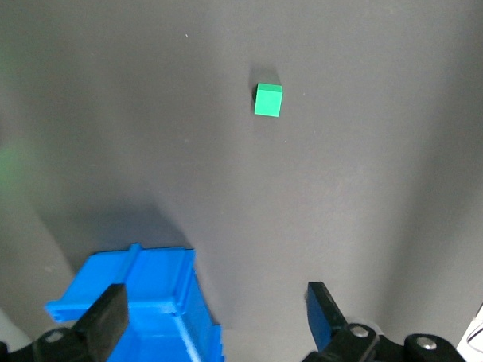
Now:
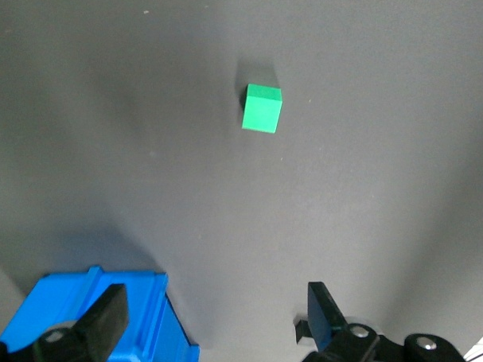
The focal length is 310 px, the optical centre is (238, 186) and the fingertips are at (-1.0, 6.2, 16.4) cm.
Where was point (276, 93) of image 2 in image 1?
[278, 88]
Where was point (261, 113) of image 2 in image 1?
[267, 102]
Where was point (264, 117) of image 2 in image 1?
[270, 105]
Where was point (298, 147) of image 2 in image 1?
[297, 130]
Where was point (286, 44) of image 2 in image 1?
[284, 53]
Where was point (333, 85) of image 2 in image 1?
[320, 81]
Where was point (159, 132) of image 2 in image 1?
[190, 122]
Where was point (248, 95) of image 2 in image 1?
[258, 89]
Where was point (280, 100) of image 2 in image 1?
[281, 92]
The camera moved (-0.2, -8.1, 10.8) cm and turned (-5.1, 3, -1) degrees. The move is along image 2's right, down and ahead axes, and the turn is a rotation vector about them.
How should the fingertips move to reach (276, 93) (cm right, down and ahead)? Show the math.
Same point in image 1: (278, 88)
Lens distortion: small
Without the rotation = (278, 88) rotated by (5.1, -3, 1) degrees = (265, 58)
Parallax in y = 58 - 93 = -35 px
Pixels from centre = 58 - 186 = -128 px
Depth = (focal length * move down - pixels from centre * move ahead) / parallax = (310 * (-8.1) - (-128) * 10.8) / (-35) = (-2511 - (-1382.4)) / (-35) = -1128.6 / (-35) = 32.2 cm
Right of the camera = (x - centre x) * depth / focal length = (276 - 238) * 32.2 / 310 = 3.9 cm
Down from the camera = (y - centre y) * depth / focal length = (93 - 186) * 32.2 / 310 = -9.7 cm
Offset = (right, down, depth) - fingertips = (3.9, -9.7, 32.2) - (-1.0, 6.2, 16.4) = (4.9, -15.9, 15.8) cm
Between the fingers? no
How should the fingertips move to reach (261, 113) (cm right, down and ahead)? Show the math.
Same point in image 1: (267, 102)
Lens distortion: small
Without the rotation = (267, 102) rotated by (5.1, -3, 1) degrees = (253, 72)
Parallax in y = 72 - 113 = -41 px
Pixels from centre = 72 - 186 = -114 px
Depth = (focal length * move down - pixels from centre * move ahead) / parallax = (310 * (-8.1) - (-114) * 10.8) / (-41) = (-2511 - (-1231.2)) / (-41) = -1279.8 / (-41) = 31.2 cm
Right of the camera = (x - centre x) * depth / focal length = (261 - 238) * 31.2 / 310 = 2.3 cm
Down from the camera = (y - centre y) * depth / focal length = (113 - 186) * 31.2 / 310 = -7.3 cm
Offset = (right, down, depth) - fingertips = (2.3, -7.3, 31.2) - (-1.0, 6.2, 16.4) = (3.3, -13.5, 14.8) cm
Between the fingers? no
